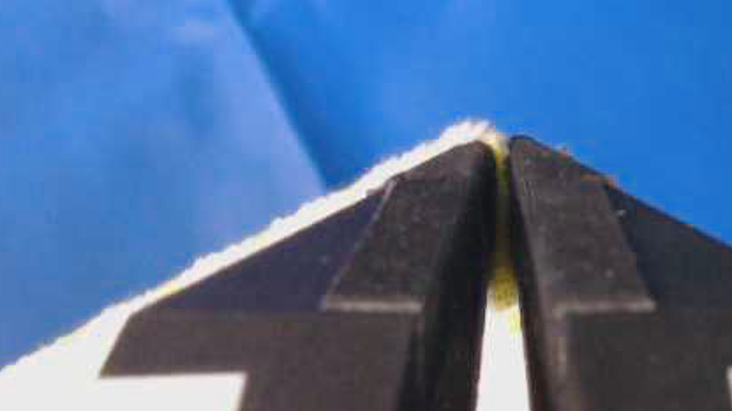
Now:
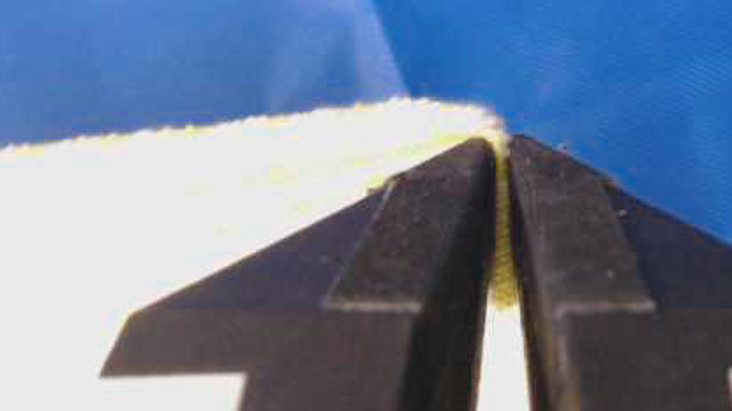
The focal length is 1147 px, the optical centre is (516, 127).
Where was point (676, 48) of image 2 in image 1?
out of view
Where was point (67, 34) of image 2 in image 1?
out of view
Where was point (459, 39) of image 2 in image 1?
out of view
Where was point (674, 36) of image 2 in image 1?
out of view
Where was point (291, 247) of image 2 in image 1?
on the gripper
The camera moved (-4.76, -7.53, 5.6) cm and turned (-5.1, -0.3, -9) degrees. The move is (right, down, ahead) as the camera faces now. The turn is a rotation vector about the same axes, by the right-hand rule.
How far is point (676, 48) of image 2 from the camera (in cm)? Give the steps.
Match in image 1: out of view, so can't triangulate
Depth by eye ≈ 26.9 cm
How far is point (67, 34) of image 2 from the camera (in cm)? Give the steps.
Match in image 1: out of view, so can't triangulate
Depth by eye ≈ 26.4 cm
